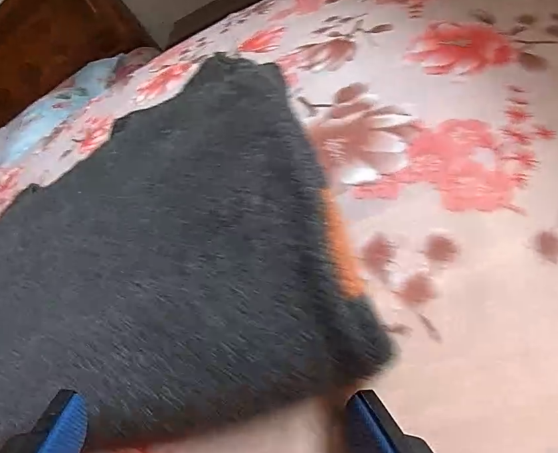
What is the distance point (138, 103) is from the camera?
0.417m

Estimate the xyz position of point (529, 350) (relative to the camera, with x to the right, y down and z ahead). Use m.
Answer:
(0.084, 0.036, 0.112)

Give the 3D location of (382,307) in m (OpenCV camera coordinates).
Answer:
(0.039, 0.029, 0.146)

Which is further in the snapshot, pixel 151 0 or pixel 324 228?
pixel 151 0

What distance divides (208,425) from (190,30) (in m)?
1.662

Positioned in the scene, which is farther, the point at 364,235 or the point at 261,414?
the point at 364,235

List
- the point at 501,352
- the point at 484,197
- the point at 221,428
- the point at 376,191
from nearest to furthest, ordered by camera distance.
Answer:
1. the point at 501,352
2. the point at 221,428
3. the point at 484,197
4. the point at 376,191

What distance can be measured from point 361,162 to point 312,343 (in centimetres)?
10.4

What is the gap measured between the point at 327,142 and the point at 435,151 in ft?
0.204

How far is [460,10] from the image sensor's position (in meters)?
0.271

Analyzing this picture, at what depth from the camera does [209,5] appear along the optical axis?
1.661 m

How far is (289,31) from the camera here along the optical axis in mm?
366

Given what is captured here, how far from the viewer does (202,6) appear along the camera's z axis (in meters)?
1.679

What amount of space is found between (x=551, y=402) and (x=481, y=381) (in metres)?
0.026

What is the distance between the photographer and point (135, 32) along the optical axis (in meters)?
1.622

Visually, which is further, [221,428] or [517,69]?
[517,69]

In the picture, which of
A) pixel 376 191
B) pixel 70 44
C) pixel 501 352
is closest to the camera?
pixel 501 352

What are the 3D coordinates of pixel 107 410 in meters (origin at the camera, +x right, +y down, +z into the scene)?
(-0.068, 0.075, 0.143)

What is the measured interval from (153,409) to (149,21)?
1944 mm

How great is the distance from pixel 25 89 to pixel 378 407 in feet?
7.041

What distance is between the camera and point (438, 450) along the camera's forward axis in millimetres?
104

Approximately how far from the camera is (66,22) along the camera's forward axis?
4.948 ft

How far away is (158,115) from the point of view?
11.32 inches
